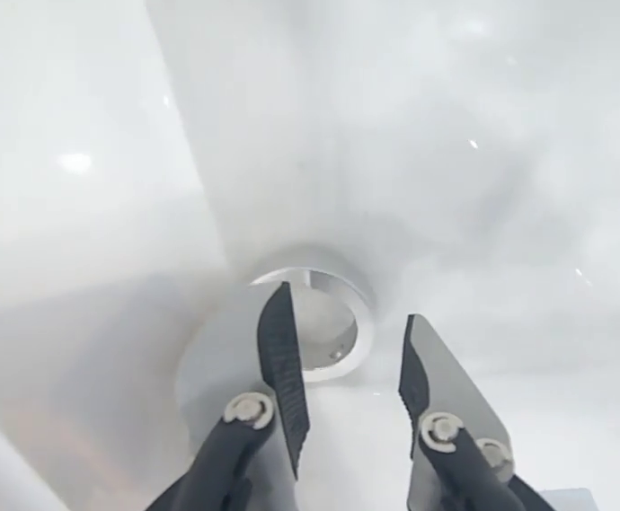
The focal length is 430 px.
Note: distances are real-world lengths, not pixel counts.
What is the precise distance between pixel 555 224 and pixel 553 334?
0.047m

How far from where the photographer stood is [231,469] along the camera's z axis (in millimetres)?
77

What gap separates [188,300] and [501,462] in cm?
12.0

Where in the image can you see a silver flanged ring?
(334, 320)

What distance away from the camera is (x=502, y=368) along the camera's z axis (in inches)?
6.57

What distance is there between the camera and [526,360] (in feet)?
0.540

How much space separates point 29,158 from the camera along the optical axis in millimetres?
142

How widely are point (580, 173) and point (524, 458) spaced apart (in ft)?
0.452

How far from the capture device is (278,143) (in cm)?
13.6

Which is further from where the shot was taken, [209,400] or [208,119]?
[208,119]

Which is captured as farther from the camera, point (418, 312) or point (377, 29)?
point (418, 312)

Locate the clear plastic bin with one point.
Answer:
(568,121)

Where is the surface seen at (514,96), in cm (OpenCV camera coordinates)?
(5.8, -4.5, 12.6)

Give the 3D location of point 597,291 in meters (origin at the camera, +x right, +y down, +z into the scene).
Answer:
(0.104, 0.012, 0.150)

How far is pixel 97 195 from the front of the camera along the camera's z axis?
0.146 m

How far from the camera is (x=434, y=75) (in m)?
0.125

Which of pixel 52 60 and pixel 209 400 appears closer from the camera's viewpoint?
pixel 209 400

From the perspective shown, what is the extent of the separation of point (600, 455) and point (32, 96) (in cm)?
26.9

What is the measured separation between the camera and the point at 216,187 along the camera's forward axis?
0.142 meters
